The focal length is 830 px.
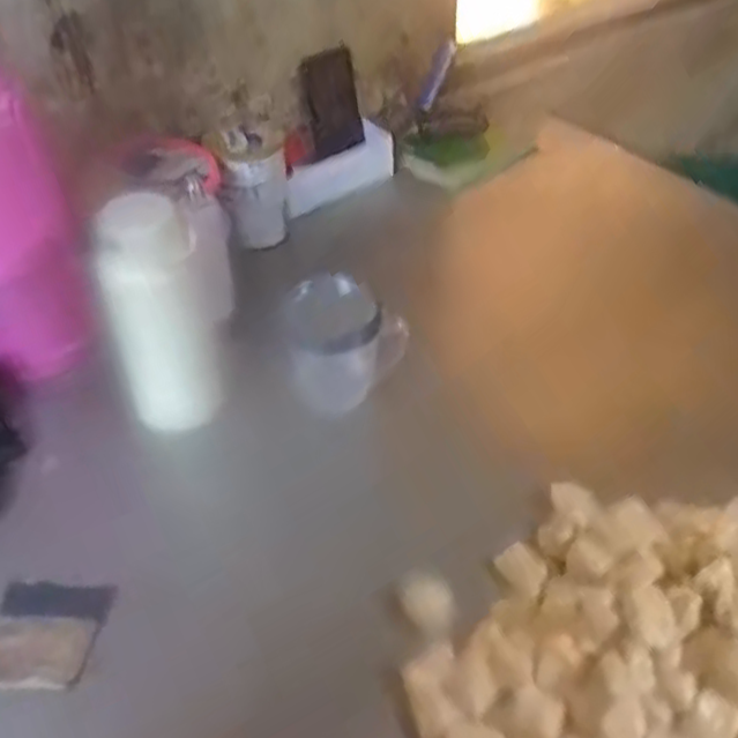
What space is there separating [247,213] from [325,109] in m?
0.26

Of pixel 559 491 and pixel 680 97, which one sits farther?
pixel 680 97

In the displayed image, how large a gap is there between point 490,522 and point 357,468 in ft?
0.56

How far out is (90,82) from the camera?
0.95 meters

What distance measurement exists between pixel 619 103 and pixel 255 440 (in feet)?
3.66

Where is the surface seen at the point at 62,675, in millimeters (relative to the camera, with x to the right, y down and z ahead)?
(-227, 227, 608)

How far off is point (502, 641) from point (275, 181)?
623mm

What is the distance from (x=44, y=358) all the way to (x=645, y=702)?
63.9 centimetres

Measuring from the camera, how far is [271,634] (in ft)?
2.64

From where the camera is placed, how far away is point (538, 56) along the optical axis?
1364 millimetres

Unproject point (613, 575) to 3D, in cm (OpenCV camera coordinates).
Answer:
(19.0, 16.0, 64.0)

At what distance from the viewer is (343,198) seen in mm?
1104

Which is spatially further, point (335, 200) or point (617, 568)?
point (335, 200)

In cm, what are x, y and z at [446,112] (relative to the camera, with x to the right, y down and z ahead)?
(12.2, -40.3, 130.6)

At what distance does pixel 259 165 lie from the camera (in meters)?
0.97

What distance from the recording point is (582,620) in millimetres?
612

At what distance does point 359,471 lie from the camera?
83.2cm

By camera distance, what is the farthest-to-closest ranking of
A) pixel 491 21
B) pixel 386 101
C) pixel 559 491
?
1. pixel 491 21
2. pixel 386 101
3. pixel 559 491

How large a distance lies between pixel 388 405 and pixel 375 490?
0.285ft

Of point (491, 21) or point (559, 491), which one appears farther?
point (491, 21)

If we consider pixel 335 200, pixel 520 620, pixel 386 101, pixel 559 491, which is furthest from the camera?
pixel 386 101

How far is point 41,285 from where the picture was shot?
77.8cm

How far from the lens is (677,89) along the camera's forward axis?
1.63m
